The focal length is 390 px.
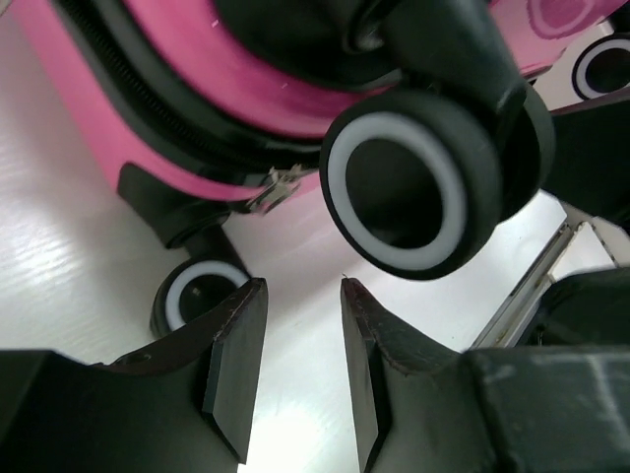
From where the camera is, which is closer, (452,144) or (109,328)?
(452,144)

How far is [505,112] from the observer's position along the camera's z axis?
10.0 cm

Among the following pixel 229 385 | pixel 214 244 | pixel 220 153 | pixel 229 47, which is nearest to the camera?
pixel 229 385

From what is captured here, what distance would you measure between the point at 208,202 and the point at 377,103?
0.13 meters

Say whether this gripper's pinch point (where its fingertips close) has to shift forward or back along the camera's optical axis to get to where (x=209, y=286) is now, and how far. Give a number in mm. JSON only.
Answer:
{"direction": "forward", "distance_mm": 71}

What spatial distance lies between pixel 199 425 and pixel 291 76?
11.4cm

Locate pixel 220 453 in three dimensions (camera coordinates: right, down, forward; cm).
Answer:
(-1.9, 4.5, 8.3)

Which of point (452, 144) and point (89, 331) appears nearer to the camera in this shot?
point (452, 144)

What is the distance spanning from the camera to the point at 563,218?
56.9 centimetres

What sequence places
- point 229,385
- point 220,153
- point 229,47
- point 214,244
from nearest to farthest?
1. point 229,385
2. point 229,47
3. point 220,153
4. point 214,244

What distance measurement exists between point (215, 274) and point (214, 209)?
3.8cm

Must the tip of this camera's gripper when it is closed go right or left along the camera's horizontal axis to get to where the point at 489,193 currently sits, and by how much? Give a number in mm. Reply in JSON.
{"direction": "right", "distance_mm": 52}

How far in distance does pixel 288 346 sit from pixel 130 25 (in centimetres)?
19.6

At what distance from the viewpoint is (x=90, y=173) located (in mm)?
232

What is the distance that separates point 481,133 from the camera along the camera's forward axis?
3.93 inches

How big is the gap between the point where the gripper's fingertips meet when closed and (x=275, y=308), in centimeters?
12.0

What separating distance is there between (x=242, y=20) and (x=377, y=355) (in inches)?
4.21

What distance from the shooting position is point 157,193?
20.1cm

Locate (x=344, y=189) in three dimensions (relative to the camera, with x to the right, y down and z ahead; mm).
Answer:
(10, -18, 125)

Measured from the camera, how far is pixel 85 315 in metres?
0.20

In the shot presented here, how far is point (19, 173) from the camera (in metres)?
0.21

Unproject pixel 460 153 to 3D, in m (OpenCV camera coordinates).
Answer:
(0.037, -0.023, 0.096)

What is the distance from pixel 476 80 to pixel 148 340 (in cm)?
20.1

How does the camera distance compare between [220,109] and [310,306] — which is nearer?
[220,109]

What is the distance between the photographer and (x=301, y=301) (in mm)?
278

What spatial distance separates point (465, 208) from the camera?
0.10 meters

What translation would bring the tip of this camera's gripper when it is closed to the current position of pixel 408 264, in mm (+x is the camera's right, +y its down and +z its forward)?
(35, -10, -30)
